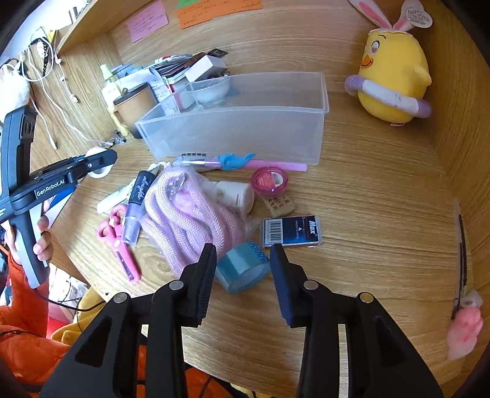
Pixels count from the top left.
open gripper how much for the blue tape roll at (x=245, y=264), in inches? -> 1.4in.
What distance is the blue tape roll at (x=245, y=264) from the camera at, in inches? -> 4.5in.
